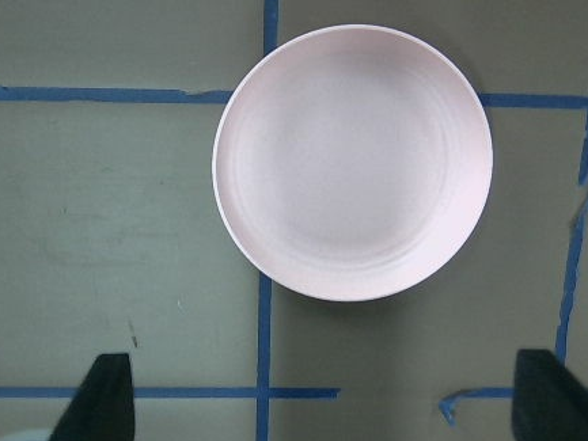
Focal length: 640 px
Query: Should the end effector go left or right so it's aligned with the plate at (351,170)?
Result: Right
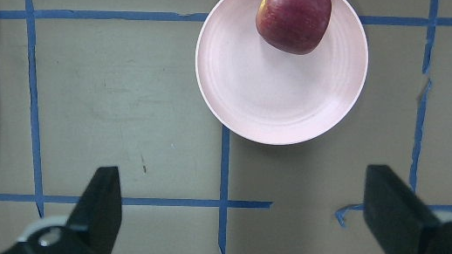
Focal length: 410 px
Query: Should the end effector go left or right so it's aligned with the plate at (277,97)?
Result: Right
